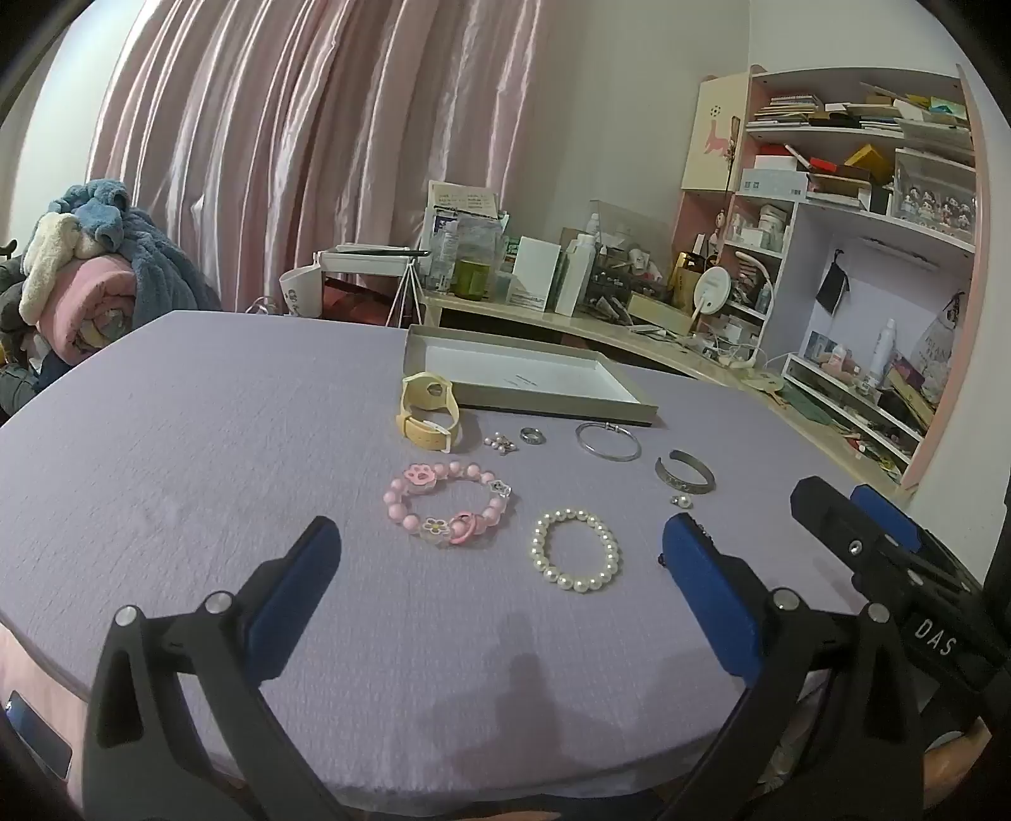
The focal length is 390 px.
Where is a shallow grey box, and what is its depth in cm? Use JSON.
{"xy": [622, 386], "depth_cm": 52.8}
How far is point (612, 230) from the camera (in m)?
1.217
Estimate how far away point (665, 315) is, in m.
1.145
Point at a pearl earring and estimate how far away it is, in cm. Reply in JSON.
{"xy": [682, 501], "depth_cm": 31.2}
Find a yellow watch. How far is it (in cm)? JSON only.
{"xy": [429, 410], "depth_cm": 37.7}
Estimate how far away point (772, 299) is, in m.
0.897
